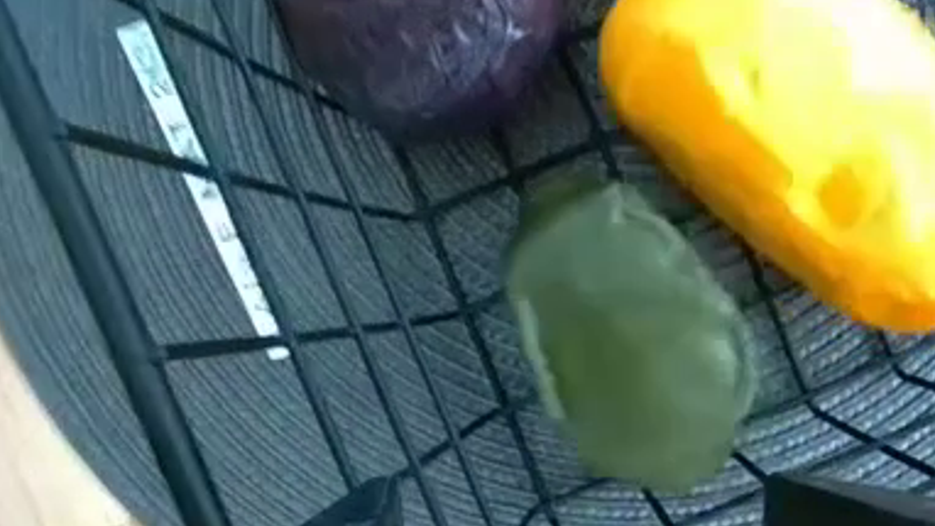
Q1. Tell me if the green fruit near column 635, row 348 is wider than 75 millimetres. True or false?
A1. false

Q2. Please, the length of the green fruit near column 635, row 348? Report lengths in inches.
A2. Best guess, 3.1 inches.

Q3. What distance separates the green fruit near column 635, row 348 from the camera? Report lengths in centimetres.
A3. Estimated at 17.4 centimetres.

